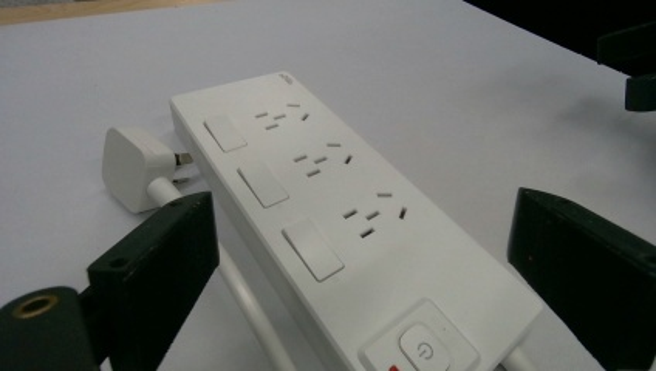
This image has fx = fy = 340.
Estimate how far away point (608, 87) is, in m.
0.355
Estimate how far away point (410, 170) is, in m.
0.223
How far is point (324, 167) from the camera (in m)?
0.180
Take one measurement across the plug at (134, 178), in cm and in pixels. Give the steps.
Actual span ≈ 3.5 cm
Edges: (122, 201), (155, 140)
Span in pixels = √((155 − 122)² + (201 − 140)²) = 69 px
